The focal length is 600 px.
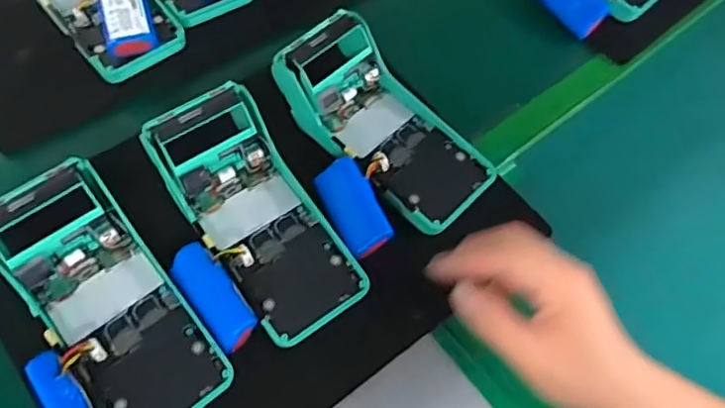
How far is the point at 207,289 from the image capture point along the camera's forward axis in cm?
37.7

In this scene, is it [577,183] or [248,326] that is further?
[577,183]

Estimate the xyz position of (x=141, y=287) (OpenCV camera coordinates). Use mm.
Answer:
(-143, 54, 387)

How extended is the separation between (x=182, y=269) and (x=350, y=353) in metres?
0.123

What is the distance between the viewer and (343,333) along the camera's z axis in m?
0.404

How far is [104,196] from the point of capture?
1.226 feet

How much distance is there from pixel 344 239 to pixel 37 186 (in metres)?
0.192

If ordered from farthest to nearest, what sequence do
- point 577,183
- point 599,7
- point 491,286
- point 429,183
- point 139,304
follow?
point 577,183 → point 599,7 → point 429,183 → point 139,304 → point 491,286

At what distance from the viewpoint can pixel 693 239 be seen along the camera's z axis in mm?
1030

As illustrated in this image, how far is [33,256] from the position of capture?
35.7cm

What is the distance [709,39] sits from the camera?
84.0 centimetres

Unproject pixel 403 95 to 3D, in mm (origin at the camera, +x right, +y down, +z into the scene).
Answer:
(32, -85, 468)

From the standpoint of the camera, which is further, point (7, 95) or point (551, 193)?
point (551, 193)

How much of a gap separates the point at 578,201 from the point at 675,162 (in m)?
0.179

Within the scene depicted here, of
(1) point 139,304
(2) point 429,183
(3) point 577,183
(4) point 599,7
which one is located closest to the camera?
(1) point 139,304

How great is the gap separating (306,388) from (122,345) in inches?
4.64

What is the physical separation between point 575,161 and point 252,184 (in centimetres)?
79.3

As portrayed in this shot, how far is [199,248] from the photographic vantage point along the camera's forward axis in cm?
38.7

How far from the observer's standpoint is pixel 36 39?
0.488 m

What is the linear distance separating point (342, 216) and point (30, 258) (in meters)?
0.194

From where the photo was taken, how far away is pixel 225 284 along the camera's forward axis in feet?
1.236

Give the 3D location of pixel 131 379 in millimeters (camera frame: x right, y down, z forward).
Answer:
(-138, 105, 358)

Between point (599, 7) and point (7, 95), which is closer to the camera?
point (7, 95)
